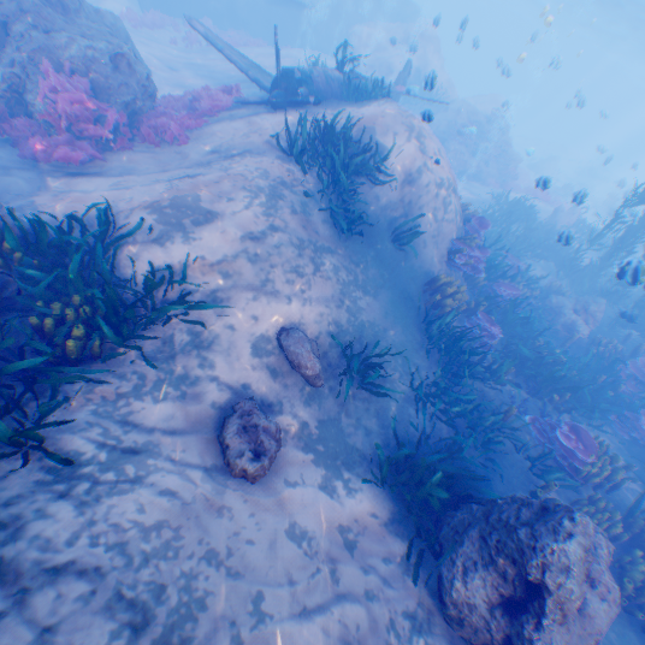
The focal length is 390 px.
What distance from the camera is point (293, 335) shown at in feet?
23.6

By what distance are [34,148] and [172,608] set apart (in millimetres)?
10343

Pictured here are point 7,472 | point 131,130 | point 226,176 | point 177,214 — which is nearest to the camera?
point 7,472

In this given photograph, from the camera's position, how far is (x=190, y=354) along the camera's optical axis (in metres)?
6.52

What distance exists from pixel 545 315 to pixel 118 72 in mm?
15838

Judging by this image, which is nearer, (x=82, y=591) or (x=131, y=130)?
(x=82, y=591)

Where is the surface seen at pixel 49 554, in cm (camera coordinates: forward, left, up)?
(342, 255, -217)

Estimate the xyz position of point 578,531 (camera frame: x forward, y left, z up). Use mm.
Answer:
(4854, -3235, -2655)

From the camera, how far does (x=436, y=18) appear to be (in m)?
16.6

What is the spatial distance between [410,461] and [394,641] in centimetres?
275

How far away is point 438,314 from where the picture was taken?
33.7ft

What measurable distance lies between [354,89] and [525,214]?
1234 cm

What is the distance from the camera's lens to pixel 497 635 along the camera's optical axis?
16.1 ft

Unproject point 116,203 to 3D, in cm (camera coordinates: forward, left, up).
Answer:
(814, 437, 249)

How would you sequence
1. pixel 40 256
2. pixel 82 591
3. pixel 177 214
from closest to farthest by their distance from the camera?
pixel 82 591
pixel 40 256
pixel 177 214

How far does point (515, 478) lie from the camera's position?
822 centimetres

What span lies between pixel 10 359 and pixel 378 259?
8.00m

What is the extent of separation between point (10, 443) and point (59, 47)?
1071 centimetres

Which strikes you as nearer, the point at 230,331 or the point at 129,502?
the point at 129,502

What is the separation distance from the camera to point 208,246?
290 inches

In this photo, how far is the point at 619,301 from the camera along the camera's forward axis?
657 inches

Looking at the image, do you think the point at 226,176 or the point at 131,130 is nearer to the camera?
the point at 226,176

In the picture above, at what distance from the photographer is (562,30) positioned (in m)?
62.5
